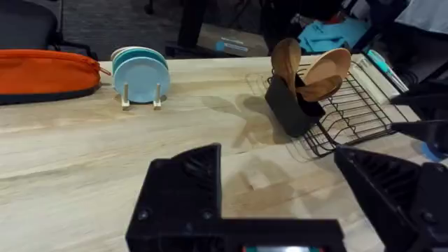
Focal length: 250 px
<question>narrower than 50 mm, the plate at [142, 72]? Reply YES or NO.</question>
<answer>NO.</answer>
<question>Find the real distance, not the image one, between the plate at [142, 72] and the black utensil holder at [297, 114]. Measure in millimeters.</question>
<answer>Approximately 347 mm.</answer>
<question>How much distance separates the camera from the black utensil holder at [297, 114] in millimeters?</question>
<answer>Estimated at 572 mm.</answer>
